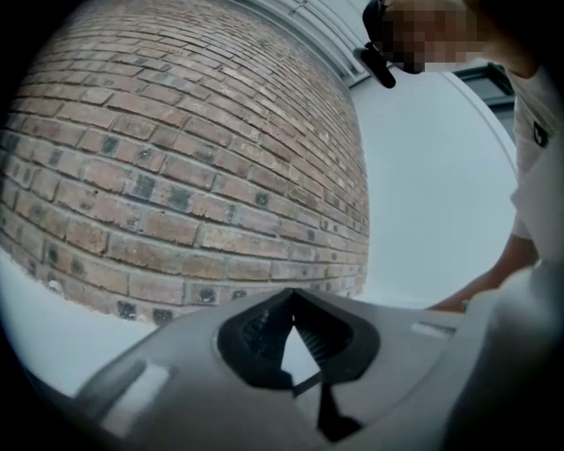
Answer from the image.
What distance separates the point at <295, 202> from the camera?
~39.4 cm

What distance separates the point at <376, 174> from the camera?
~81.5 cm

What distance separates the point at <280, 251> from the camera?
~34.8 cm

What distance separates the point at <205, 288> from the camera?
~22.6 cm

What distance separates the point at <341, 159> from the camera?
~62.2 cm

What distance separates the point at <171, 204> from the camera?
~20.1 cm

